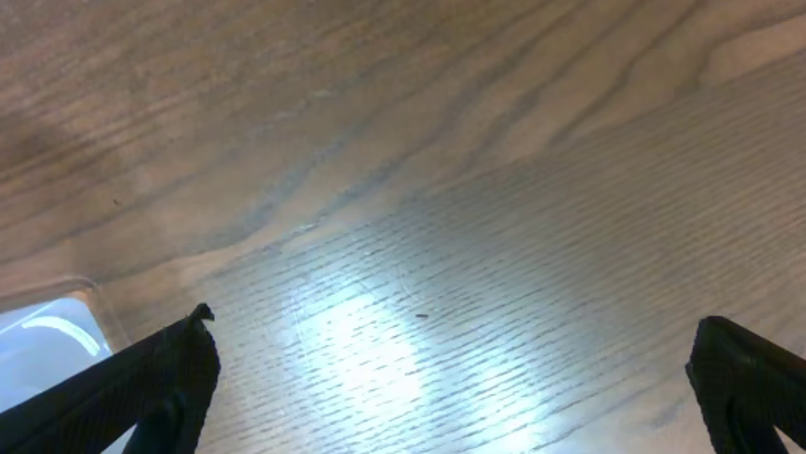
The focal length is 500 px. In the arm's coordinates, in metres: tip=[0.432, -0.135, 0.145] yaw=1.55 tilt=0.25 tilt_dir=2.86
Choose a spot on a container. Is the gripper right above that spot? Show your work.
Container: at (25, 339)
Spot straight below the gripper: (430, 188)
Offset right in the image ≈ -0.208 m
Offset up in the image ≈ -0.079 m
Image right, in the arm's axes = (cos(yaw), sin(yaw)) = (cos(1.55), sin(1.55)) = (0.021, 1.000)
Image up, in the arm's axes = (-sin(yaw), cos(yaw)) = (-1.000, 0.021)
Move = offset right × image right + offset up × image up = -0.208 × (0.021, 1.000) + (-0.079) × (-1.000, 0.021) = (0.075, -0.210) m
Target = tip + move = (0.432, -0.135) + (0.075, -0.210) = (0.507, -0.345) m
Distance to move = √(0.075² + (-0.210)²) = 0.223 m
Lined up (within 0.02 m)? 0.223 ≥ 0.02, so no
